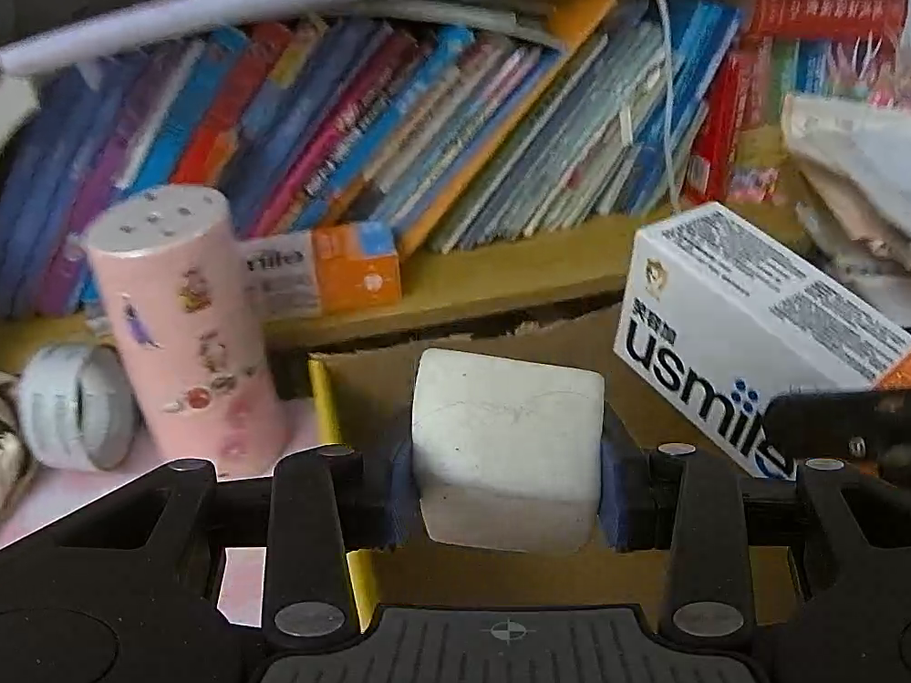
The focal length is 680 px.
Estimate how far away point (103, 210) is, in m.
0.433
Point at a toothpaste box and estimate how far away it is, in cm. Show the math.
Position in the image: (329, 270)
Edge pixels: (315, 230), (327, 314)
Apparent size = √((327 − 315)² + (314 − 230)²) = 85 px
True size ≈ 6.2 cm
Depth = focal length × true size ÷ apparent size = 680 × 6.2 ÷ 85 = 49.6 cm
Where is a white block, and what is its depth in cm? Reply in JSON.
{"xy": [507, 439], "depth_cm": 12.7}
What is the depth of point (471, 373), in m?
0.135
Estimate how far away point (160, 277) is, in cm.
30.4
